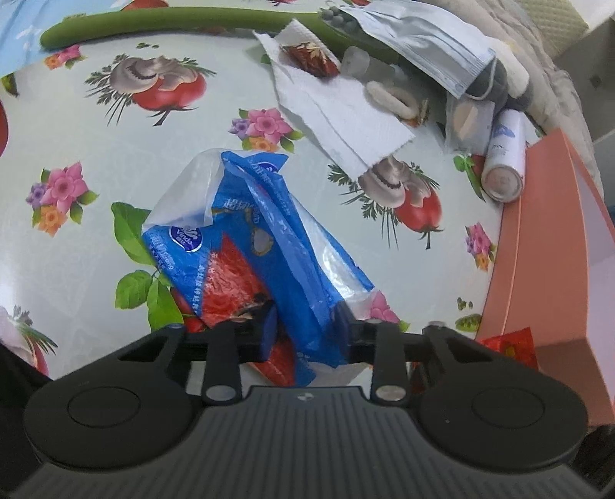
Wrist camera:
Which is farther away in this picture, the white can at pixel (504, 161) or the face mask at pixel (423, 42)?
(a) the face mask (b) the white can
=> (b) the white can
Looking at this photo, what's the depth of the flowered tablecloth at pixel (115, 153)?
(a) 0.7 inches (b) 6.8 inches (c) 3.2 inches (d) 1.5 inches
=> (b) 6.8 inches
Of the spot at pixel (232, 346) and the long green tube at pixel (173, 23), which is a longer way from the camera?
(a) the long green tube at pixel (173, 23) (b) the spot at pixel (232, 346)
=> (a) the long green tube at pixel (173, 23)
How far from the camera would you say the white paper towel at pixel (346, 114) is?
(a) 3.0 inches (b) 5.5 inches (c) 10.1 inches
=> (c) 10.1 inches
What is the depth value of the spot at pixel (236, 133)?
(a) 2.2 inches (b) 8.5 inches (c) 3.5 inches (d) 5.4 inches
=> (b) 8.5 inches
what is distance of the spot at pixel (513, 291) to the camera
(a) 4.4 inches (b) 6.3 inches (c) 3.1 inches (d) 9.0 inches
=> (d) 9.0 inches
